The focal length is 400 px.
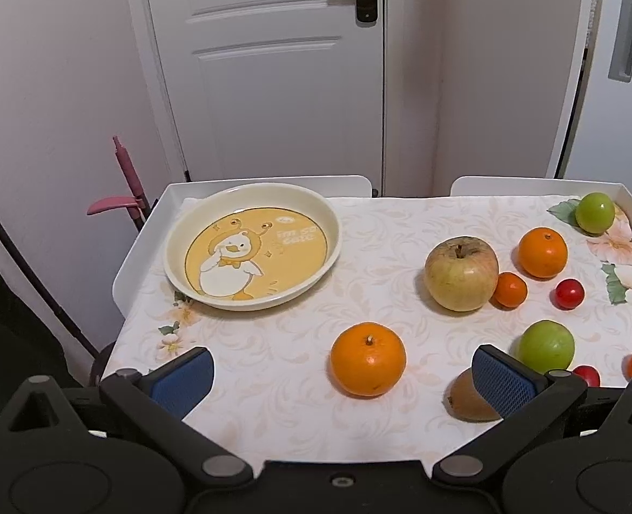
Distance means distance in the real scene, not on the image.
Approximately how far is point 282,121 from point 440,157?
0.554m

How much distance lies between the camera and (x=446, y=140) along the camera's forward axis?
1196 mm

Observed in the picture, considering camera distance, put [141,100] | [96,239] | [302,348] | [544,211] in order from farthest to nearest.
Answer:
[141,100] > [96,239] > [544,211] > [302,348]

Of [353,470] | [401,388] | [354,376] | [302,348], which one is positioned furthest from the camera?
[302,348]

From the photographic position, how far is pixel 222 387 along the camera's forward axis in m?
0.331

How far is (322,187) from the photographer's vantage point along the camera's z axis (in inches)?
19.76

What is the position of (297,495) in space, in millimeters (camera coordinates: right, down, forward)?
(-3, 37, 54)

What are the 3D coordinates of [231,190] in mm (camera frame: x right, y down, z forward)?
(-106, -82, 492)

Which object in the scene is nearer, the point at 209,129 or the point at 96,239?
the point at 96,239

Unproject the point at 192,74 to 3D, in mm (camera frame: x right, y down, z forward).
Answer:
(-424, -613, 1220)

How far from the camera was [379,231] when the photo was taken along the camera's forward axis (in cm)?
46.6

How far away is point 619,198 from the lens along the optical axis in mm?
454

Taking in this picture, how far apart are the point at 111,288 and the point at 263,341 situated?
90.3 cm

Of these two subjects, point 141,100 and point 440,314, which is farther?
point 141,100

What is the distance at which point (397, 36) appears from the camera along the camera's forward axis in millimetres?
1100

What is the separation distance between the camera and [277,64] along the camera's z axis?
1.193 m

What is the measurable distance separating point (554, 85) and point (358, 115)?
0.884m

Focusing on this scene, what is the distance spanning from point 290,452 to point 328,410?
0.155 feet

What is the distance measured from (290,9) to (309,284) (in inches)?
41.23

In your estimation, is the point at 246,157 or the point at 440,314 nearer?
the point at 440,314

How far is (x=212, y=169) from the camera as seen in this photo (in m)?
1.486

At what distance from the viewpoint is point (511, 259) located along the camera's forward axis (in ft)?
1.363

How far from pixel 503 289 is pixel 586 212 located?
19.1 cm
